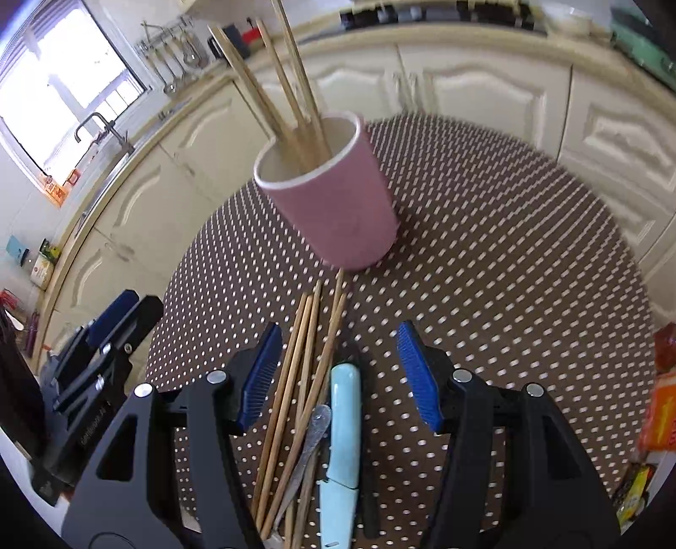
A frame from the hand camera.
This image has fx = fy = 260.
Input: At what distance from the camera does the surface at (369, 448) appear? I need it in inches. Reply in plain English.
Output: From the viewpoint of this photo, the surface at (369, 448) is 5.9 inches away.
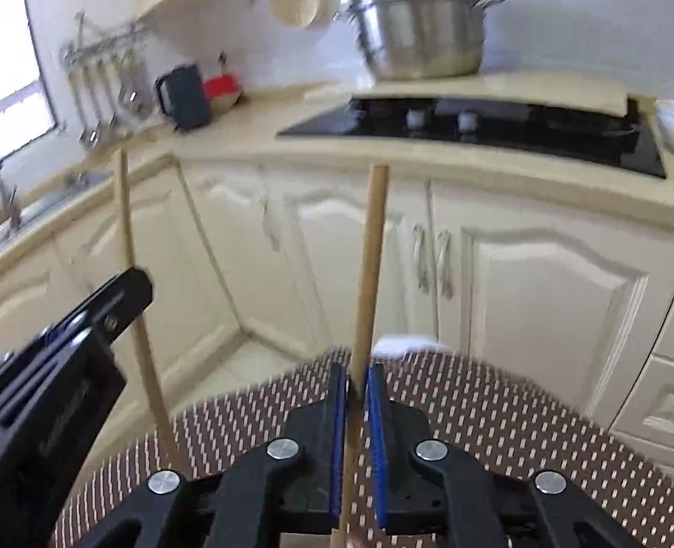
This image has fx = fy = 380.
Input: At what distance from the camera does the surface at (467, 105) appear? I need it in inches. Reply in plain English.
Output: From the viewpoint of this photo, the surface at (467, 105) is 23.9 inches away.
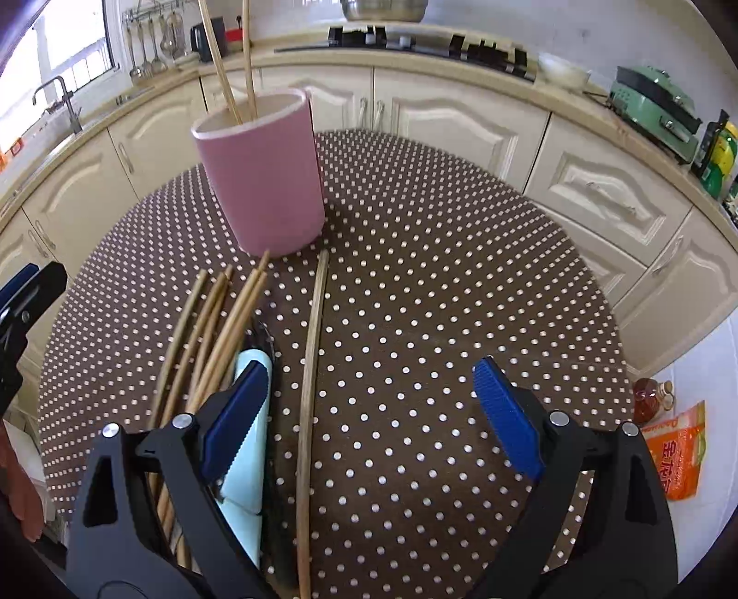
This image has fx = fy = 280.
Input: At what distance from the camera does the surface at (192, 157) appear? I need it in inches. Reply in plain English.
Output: From the viewpoint of this photo, the surface at (192, 157) is 38.2 inches away.
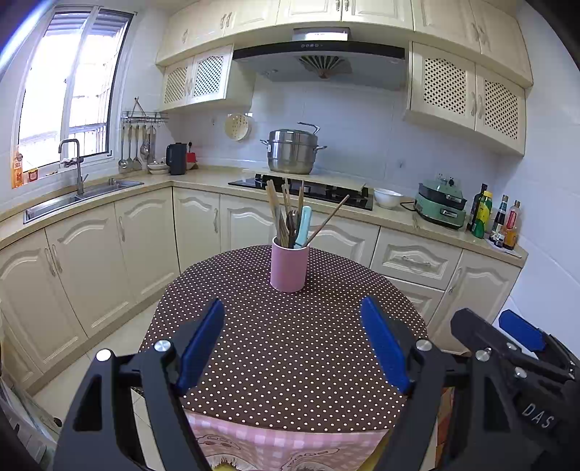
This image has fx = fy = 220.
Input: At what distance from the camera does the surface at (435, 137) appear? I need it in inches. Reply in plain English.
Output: From the viewpoint of this photo, the surface at (435, 137) is 43.4 inches away.
